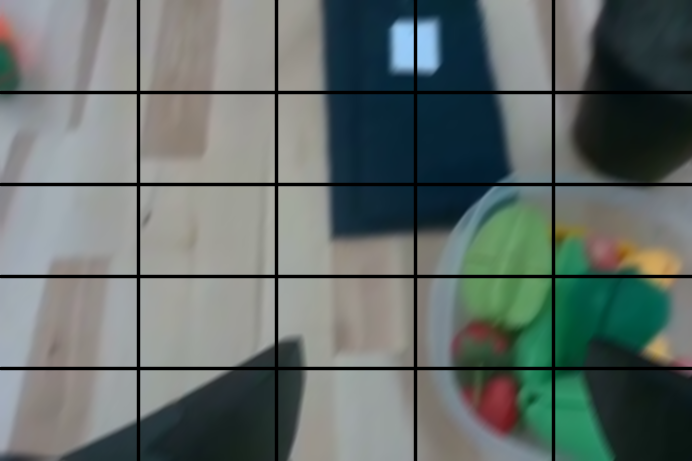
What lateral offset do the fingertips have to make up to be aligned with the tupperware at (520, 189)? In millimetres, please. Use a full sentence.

The arm's lateral step to align the jaws with the tupperware at (520, 189) is 63 mm to the right.

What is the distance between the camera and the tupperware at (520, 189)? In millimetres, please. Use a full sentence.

Seen from the camera, the tupperware at (520, 189) lies at a depth of 300 mm.

